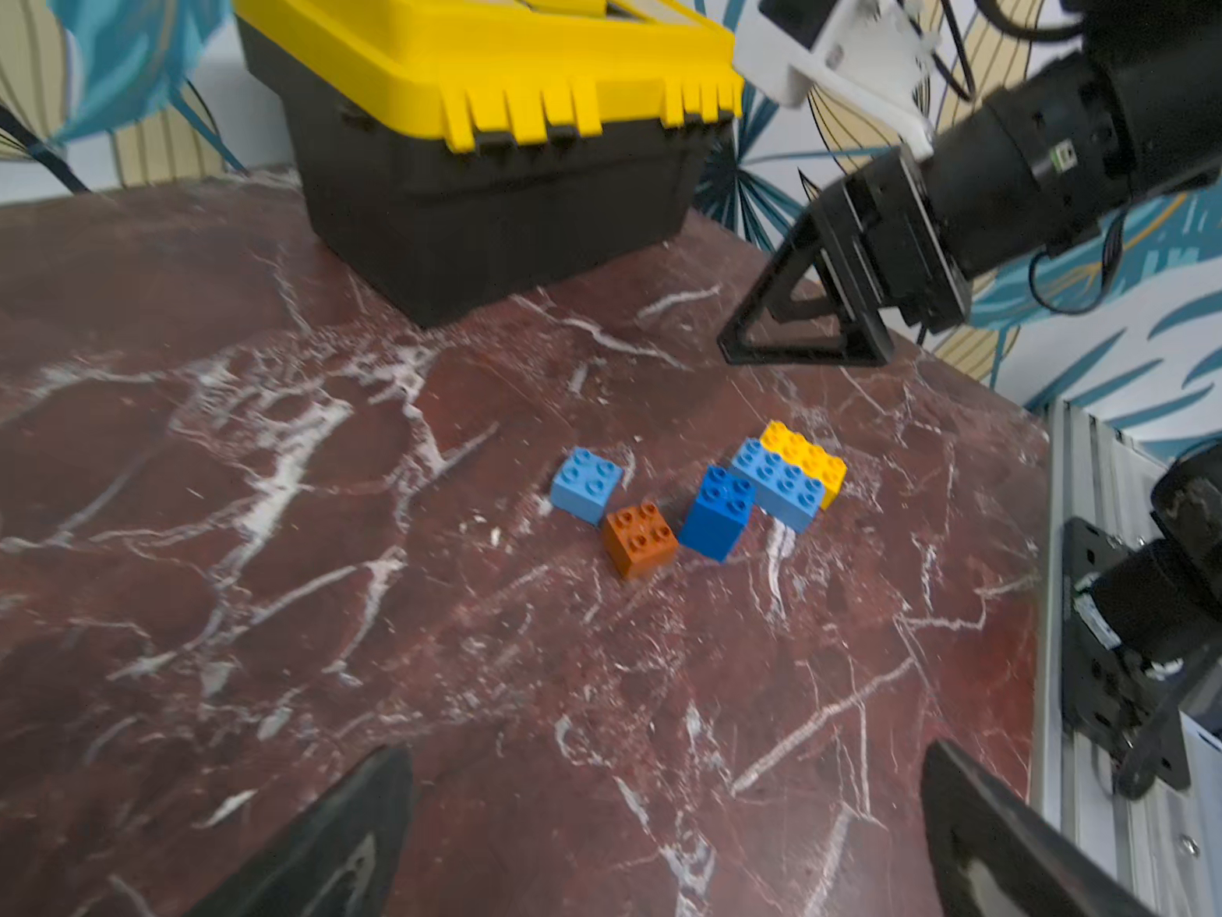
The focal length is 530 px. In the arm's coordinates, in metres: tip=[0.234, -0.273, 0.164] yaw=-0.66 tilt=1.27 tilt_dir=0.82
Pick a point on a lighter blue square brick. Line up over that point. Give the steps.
Lighter blue square brick: at (588, 476)
Spot straight below the gripper: (549, 897)
Error right in the picture: about -0.007 m, ignoring height (the point only appears right of the landing spot because of the viewpoint)
Error up in the picture: about 0.184 m
Picture right, in the arm's axes = (cos(yaw), sin(yaw)) = (cos(-0.66), sin(-0.66)) = (0.790, -0.613)
Picture up, in the arm's axes = (-sin(yaw), cos(yaw)) = (0.613, 0.790)
Move = error right * picture right + error up * picture up = -0.007 * (0.790, -0.613) + 0.184 * (0.613, 0.790) = (0.107, 0.150) m
Goal = tip + move = (0.234, -0.273) + (0.107, 0.150) = (0.341, -0.123) m
Distance to move = sqrt(0.107^2 + 0.150^2) = 0.184 m
Lined up before the move (within 0.02 m)? 0.184 >= 0.02, so no
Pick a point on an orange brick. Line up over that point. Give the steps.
Orange brick: at (640, 540)
Spot straight below the gripper: (549, 897)
Error right in the picture: about 0.026 m
Error up in the picture: about 0.147 m
Picture right, in the arm's axes = (cos(yaw), sin(yaw)) = (cos(-0.66), sin(-0.66)) = (0.790, -0.613)
Picture up, in the arm's axes = (-sin(yaw), cos(yaw)) = (0.613, 0.790)
Move = error right * picture right + error up * picture up = 0.026 * (0.790, -0.613) + 0.147 * (0.613, 0.790) = (0.111, 0.100) m
Goal = tip + move = (0.234, -0.273) + (0.111, 0.100) = (0.345, -0.173) m
Distance to move = sqrt(0.111^2 + 0.100^2) = 0.149 m
Lined up before the move (within 0.02 m)? 0.149 >= 0.02, so no
